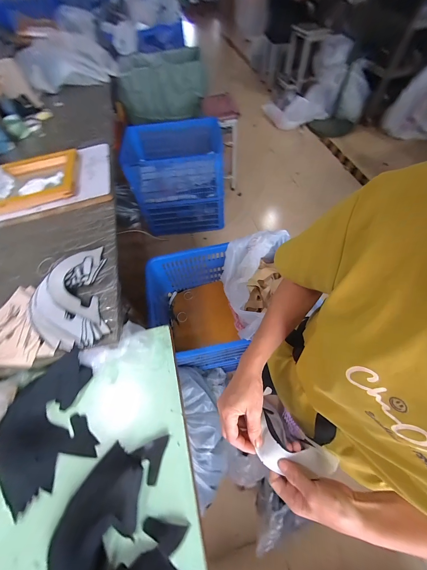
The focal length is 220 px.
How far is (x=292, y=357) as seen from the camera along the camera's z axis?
443 millimetres

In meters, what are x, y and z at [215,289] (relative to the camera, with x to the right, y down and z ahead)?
(0.011, 0.024, 1.099)

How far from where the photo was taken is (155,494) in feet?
1.412

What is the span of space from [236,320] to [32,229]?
0.803 m

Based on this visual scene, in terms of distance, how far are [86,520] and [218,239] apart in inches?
60.29

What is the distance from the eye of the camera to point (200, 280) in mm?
1079

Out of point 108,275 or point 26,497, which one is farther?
point 108,275

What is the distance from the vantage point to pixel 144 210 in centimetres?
147.4

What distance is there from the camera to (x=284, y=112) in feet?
7.056

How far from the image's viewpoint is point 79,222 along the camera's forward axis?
2.473 ft

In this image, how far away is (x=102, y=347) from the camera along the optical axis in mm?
536

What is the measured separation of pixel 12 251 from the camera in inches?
27.81

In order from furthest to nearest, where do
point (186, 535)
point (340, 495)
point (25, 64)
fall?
point (25, 64) → point (186, 535) → point (340, 495)

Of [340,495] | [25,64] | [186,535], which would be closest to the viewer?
[340,495]

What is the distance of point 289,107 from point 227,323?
2294mm

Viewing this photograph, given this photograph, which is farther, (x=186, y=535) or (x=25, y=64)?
(x=25, y=64)

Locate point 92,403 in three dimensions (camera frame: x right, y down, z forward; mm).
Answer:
(-282, 275, 516)

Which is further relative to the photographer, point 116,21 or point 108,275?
point 116,21

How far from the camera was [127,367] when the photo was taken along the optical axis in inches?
21.28

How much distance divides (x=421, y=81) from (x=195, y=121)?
1826 mm

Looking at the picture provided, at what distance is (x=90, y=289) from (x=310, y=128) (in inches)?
100.96

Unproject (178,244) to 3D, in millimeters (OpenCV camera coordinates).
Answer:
(-261, -306, 1662)

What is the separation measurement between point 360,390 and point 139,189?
1.458 m
